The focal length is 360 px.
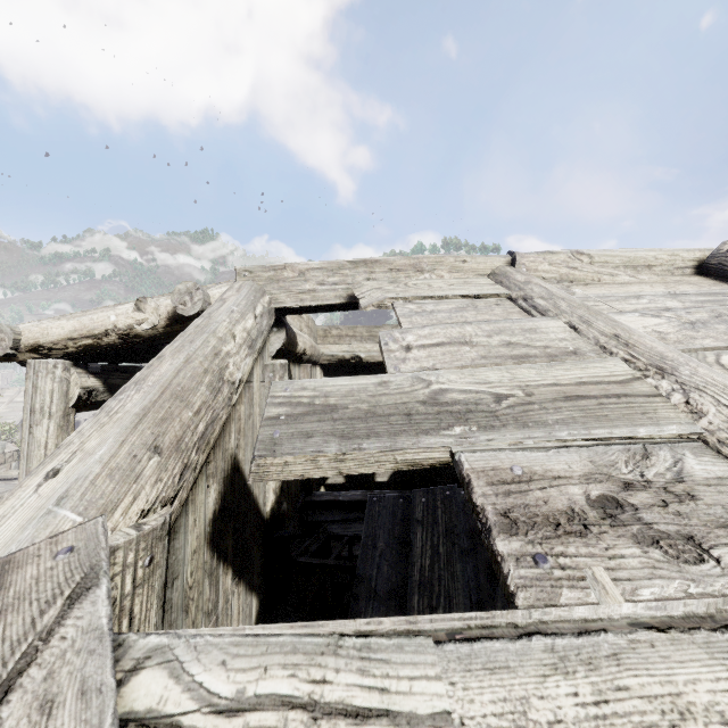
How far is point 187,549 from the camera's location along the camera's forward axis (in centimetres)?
169

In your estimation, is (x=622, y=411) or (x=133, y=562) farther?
(x=622, y=411)

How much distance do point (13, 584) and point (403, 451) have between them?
1.09 m

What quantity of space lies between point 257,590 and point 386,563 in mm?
1197

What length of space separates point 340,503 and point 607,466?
4800mm

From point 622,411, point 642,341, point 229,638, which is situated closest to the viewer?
point 229,638

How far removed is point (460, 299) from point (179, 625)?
2.68 m

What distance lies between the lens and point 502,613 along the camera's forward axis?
2.74ft

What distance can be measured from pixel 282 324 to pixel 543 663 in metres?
3.26

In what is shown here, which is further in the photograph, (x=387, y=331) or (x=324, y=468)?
(x=387, y=331)

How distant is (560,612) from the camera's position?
0.83 m

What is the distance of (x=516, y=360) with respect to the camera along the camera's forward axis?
1.94 m

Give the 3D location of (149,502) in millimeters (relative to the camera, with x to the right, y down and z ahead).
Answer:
(-747, 481, 1268)

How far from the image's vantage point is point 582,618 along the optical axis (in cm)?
82

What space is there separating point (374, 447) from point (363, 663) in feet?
2.37

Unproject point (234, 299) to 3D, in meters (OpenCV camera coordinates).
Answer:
(-1.03, -0.51, 2.90)

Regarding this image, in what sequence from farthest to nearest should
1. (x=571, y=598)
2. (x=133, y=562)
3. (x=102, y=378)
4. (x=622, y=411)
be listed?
(x=102, y=378)
(x=622, y=411)
(x=133, y=562)
(x=571, y=598)

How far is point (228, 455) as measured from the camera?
7.44ft

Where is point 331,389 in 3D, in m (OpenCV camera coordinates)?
(-0.16, 0.13, 1.79)

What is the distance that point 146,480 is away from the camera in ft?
4.25

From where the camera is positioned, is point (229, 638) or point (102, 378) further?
point (102, 378)

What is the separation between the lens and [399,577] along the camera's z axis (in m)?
2.35

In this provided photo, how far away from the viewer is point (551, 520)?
1.09m
